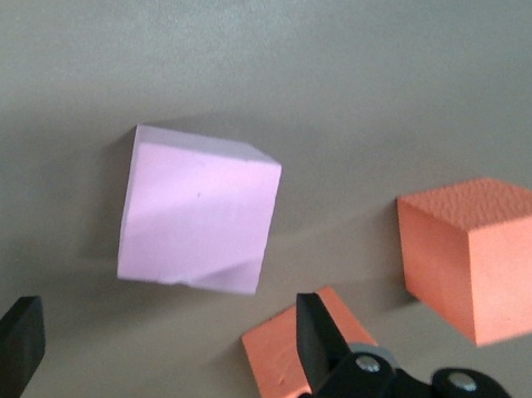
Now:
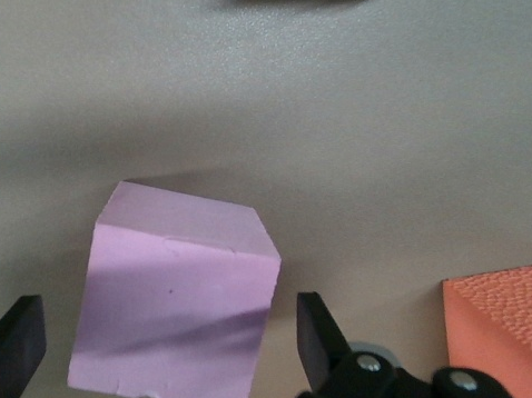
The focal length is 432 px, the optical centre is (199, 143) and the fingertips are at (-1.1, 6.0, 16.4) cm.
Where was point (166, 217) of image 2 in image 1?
[186, 142]
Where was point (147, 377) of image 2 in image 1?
[181, 266]
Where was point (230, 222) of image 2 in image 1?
[236, 148]
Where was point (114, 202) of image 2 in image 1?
[142, 133]
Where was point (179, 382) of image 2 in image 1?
[207, 268]
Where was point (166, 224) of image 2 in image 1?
[189, 145]
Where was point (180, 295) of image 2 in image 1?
[206, 197]
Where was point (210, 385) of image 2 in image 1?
[230, 268]
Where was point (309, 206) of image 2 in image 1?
[293, 140]
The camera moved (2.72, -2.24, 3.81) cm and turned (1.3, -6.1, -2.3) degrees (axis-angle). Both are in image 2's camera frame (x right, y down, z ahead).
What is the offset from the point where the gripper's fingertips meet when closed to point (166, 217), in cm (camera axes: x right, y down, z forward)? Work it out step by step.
Same point in image 1: (186, 142)
Lens distortion: small
Without the rotation = (186, 142) rotated by (-1.3, 6.1, 2.3) degrees = (232, 152)
Shift in x = 232 - 166 = 66 px
Pixels from centre = 232 - 199 = 33 px
Depth = (focal length * move right - pixels from centre * move ahead) / shift = (432 * 2.72 - 33 * 3.81) / 66 = (1175.04 - 125.73) / 66 = 1049.31 / 66 = 15.9 cm
Right of the camera = (x - centre x) * depth / focal length = (166 - 199) * 15.9 / 432 = -1.2 cm
Down from the camera = (y - centre y) * depth / focal length = (217 - 143) * 15.9 / 432 = 2.7 cm
Offset = (right, down, depth) - fingertips = (-1.2, 2.7, 15.9) - (-1.1, 6.0, 16.4) = (-0.1, -3.3, -0.5) cm
Would the fingertips close on that exact spot? no
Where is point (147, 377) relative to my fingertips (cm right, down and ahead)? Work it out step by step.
Same point in image 1: (181, 266)
Lens distortion: small
Without the rotation = (181, 266) rotated by (-1.3, 6.1, 2.3) degrees = (222, 277)
Shift in y = 277 - 377 = -100 px
Pixels from centre = 277 - 143 = 134 px
Depth = (focal length * move down - pixels from centre * move ahead) / shift = (432 * (-2.24) - 134 * 3.81) / (-100) = (-967.68 - 510.54) / (-100) = -1478.22 / (-100) = 14.8 cm
Right of the camera = (x - centre x) * depth / focal length = (147 - 199) * 14.8 / 432 = -1.8 cm
Down from the camera = (y - centre y) * depth / focal length = (377 - 143) * 14.8 / 432 = 8.0 cm
Offset = (right, down, depth) - fingertips = (-1.8, 8.0, 14.8) - (-1.1, 6.0, 16.4) = (-0.7, 2.0, -1.6) cm
Would the fingertips close on that exact spot? no
